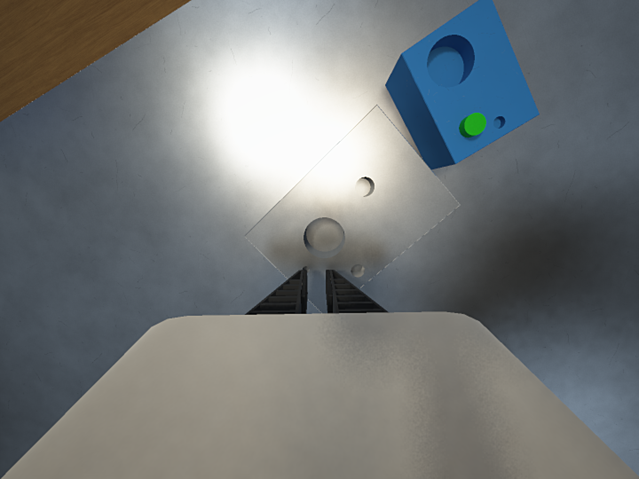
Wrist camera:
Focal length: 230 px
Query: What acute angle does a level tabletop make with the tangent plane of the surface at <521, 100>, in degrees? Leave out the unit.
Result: 0
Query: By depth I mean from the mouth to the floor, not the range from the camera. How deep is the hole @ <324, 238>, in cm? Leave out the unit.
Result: 2.0
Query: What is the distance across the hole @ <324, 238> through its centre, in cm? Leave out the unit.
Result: 3.1
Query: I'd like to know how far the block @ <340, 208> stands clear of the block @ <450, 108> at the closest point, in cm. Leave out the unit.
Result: 2.2
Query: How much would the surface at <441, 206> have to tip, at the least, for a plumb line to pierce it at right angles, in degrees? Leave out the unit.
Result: 0
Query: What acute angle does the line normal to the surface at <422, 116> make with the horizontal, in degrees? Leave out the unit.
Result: 0
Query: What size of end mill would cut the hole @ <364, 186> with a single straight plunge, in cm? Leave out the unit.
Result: 1.4
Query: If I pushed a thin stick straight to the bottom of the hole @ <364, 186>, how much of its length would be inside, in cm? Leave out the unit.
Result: 1.7
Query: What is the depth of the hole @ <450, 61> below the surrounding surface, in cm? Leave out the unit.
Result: 1.3
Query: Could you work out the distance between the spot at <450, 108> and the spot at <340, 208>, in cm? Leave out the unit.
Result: 10.7
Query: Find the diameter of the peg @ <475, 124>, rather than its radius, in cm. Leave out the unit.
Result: 1.5
